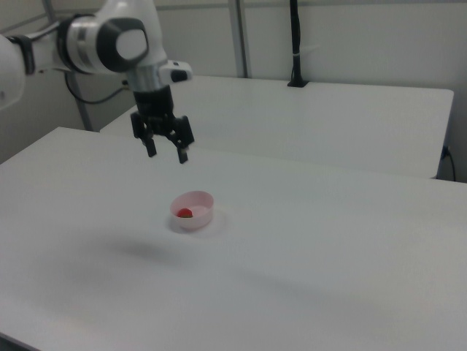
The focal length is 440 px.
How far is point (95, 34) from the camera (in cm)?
73.7
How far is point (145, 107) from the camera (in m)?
0.887
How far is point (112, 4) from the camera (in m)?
0.780
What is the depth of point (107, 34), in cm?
73.9
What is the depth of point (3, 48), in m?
0.588
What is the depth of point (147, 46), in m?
0.801
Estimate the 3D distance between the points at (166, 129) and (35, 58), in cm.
27.9
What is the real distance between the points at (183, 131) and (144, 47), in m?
0.185
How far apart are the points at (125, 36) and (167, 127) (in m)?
0.218
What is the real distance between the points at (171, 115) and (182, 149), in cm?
7.3
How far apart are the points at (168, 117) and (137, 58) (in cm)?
15.5
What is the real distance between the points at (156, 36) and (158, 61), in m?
0.046
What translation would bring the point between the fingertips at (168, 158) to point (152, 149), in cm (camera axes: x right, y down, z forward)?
-3.7, -2.0, 1.8
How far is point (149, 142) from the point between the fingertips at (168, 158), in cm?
5.6
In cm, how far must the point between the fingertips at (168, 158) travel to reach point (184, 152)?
6.2
